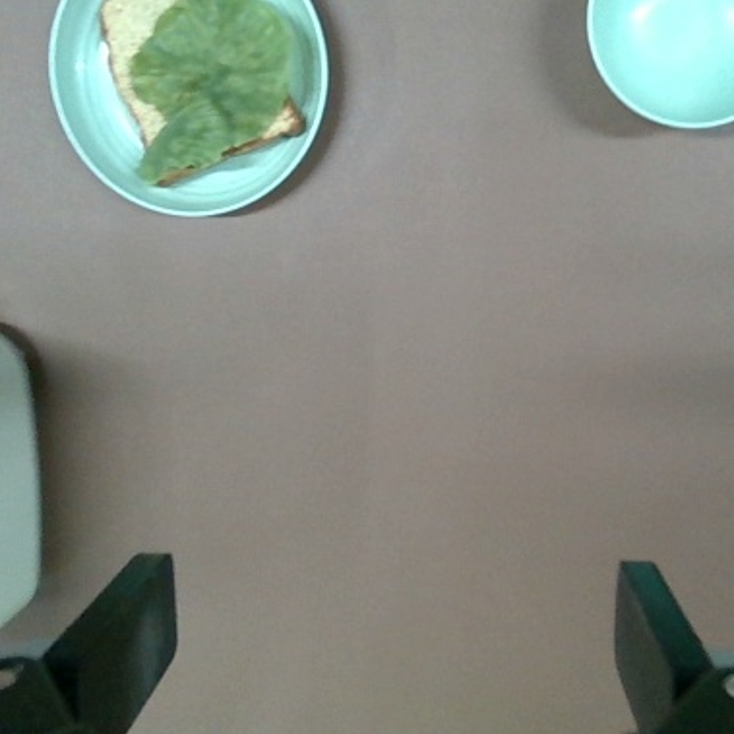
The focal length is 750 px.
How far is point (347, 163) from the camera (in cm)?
54.3
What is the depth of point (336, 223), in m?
0.552
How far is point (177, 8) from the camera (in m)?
0.507
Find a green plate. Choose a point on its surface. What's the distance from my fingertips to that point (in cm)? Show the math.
Where the fingertips would meet: at (396, 602), depth ≈ 16.4 cm
Green plate: at (99, 126), depth ≈ 53.8 cm
Ahead = object depth - fingertip depth = 53.8 - 16.4 = 37.4 cm
Right of the fingertips ≈ -23.8 cm
Down from the fingertips ≈ -20.0 cm
Total distance = √(ahead² + right² + down²) = √(37.4² + (-23.8)² + (-20.0)²) = 48.6 cm
